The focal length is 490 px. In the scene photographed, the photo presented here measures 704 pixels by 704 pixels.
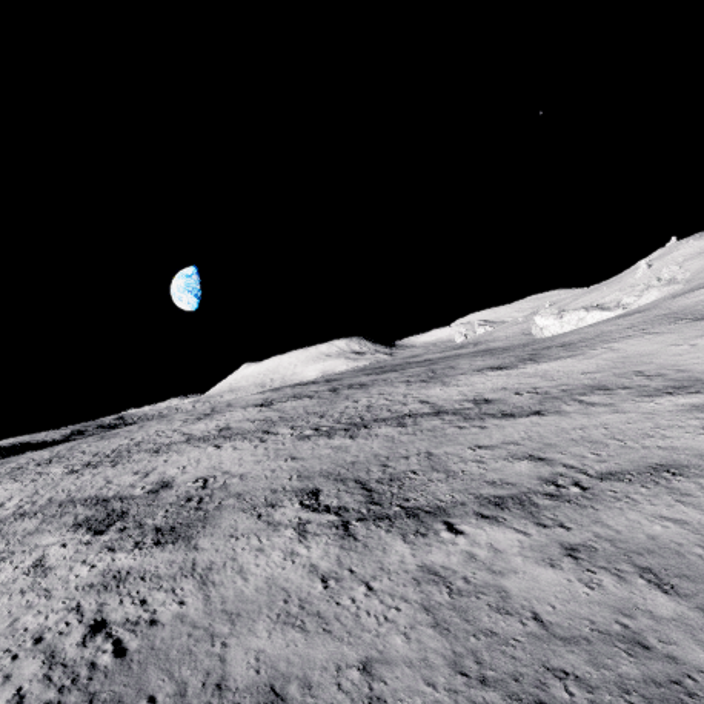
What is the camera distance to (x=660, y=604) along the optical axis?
11.6 meters

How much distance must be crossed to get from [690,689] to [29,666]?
17.4 m

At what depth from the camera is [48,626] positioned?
17.1 meters

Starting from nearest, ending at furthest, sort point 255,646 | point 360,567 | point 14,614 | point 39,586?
1. point 255,646
2. point 360,567
3. point 14,614
4. point 39,586

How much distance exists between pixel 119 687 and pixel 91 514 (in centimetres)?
2041

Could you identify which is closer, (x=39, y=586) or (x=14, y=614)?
(x=14, y=614)

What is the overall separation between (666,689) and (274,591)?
445 inches

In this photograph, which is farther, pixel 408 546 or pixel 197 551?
pixel 197 551

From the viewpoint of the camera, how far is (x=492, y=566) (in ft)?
48.5

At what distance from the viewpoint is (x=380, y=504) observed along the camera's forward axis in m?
21.4

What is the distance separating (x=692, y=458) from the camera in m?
19.1

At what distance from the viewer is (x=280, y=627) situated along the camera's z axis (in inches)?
551

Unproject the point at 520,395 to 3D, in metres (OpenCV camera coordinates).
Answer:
(12.80, 3.44, 35.86)

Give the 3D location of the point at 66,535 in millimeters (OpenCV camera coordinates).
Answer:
(-15075, 9977, 27496)

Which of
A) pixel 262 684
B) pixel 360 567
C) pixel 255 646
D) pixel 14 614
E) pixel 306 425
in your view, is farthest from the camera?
pixel 306 425

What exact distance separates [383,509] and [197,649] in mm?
9139

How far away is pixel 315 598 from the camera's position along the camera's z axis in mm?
15101

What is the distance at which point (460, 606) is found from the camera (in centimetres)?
1320

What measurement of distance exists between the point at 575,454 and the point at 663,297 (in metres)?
64.4

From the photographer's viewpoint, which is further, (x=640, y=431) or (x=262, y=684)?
(x=640, y=431)

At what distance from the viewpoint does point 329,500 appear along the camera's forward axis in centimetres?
2329

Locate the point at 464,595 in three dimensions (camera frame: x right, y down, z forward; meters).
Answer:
(3.30, 7.07, 13.63)

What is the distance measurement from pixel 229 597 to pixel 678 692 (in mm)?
12863
